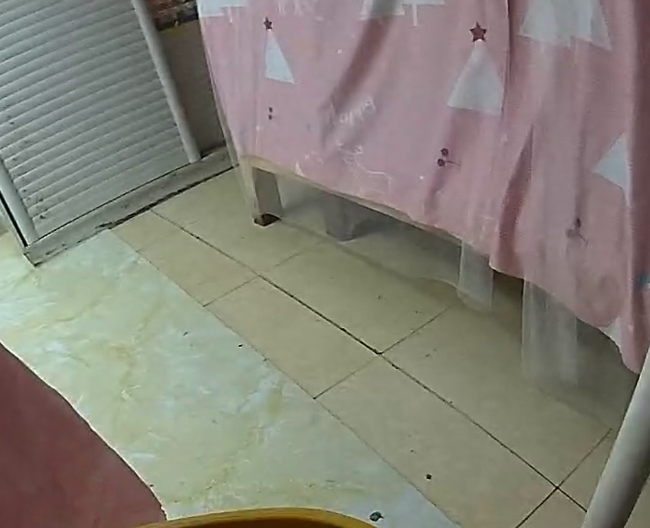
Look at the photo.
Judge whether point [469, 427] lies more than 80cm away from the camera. yes
